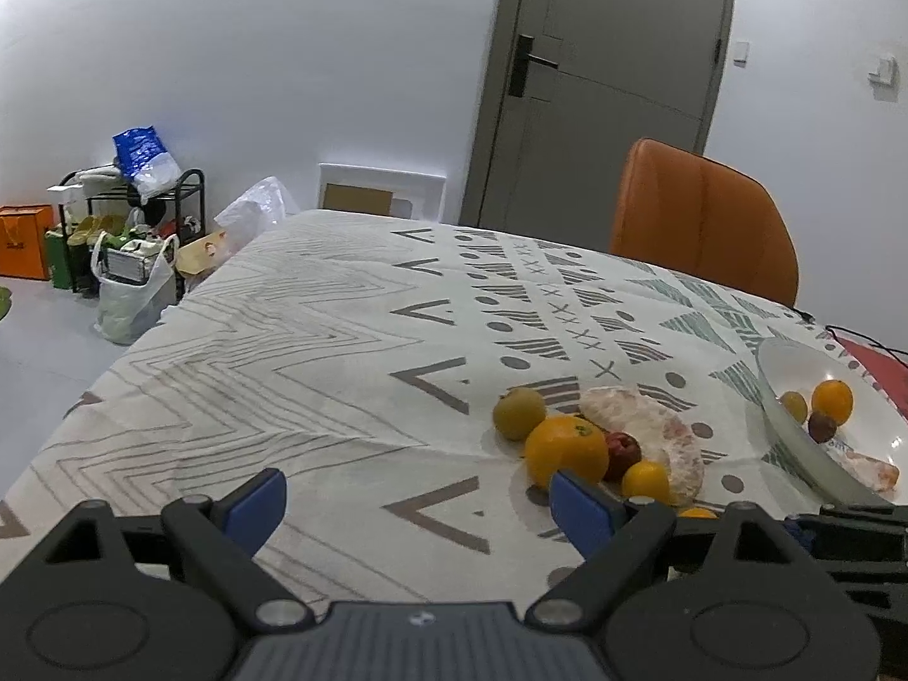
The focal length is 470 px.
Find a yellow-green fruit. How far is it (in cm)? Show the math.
Pixel: (518, 413)
Edges: (499, 432), (537, 392)
Size in the image = √((537 - 499)² + (432 - 392)²) = 55 px
Actual size ≈ 2.8 cm
Distance = focal length × actual size / size in the image = 470 × 2.8 / 55 = 23.9 cm
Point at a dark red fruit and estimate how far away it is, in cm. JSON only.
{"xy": [623, 449], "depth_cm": 21.2}
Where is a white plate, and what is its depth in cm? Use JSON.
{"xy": [789, 369], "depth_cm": 30.7}
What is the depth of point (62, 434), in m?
0.178
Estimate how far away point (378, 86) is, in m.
1.435
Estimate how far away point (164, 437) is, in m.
0.195
